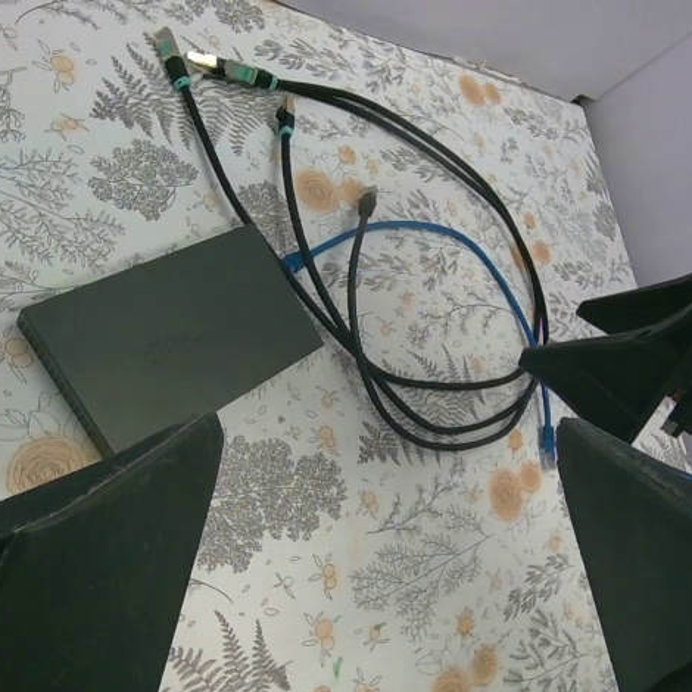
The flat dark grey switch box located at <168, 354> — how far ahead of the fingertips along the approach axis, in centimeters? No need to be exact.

14 centimeters.

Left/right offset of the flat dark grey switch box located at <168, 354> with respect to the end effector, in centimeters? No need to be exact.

Left 13 centimeters.

